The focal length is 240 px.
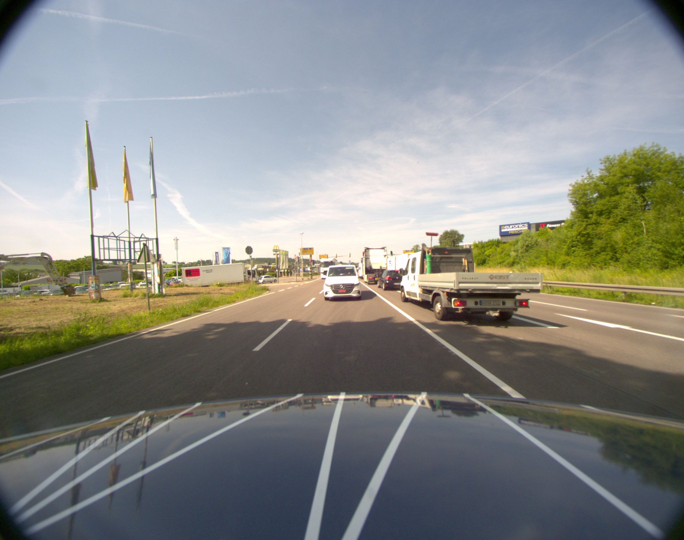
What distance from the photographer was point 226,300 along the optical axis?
1455 centimetres

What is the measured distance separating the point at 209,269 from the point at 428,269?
101ft

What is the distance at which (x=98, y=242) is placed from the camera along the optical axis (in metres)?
15.8

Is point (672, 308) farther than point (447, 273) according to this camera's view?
Yes

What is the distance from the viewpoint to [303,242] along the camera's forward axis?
44.8 meters

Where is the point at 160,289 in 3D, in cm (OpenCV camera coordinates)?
(-1327, 125, 1747)

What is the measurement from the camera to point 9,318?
911cm

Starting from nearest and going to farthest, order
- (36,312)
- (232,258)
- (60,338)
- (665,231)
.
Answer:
(60,338) → (36,312) → (665,231) → (232,258)

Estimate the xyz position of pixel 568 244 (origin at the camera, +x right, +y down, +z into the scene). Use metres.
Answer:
(28.51, -3.65, 30.49)

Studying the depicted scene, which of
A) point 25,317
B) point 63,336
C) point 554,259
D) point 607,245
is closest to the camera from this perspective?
point 63,336

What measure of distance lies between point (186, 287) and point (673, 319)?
3292cm

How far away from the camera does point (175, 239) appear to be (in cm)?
5885

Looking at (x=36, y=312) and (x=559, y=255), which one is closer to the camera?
(x=36, y=312)

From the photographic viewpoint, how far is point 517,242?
45.3m

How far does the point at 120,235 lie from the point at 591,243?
45.1 m

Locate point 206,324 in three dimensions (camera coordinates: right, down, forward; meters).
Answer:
(-4.69, 1.77, 8.26)

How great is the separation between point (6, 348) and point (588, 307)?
65.3 feet

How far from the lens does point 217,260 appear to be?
63797mm

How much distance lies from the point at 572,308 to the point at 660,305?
3.77m

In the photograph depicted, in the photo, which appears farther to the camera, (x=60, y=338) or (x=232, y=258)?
(x=232, y=258)

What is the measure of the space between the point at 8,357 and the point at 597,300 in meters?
22.1

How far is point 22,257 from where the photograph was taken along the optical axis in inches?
631

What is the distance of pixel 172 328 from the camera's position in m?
7.81
